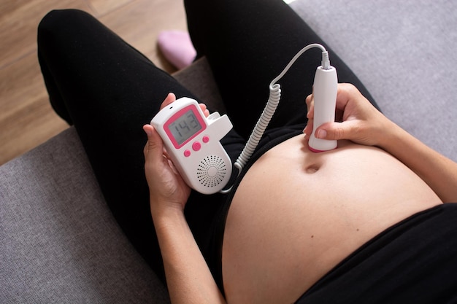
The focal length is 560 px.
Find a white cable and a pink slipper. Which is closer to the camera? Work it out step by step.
White cable: pixel (271, 110), depth: about 74.3 cm
Pink slipper: pixel (177, 48), depth: about 117.4 cm
Depths: 74.3 < 117.4
Closer: white cable
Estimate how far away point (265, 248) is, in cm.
67.1
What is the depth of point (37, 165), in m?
0.876
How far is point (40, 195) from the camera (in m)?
0.856
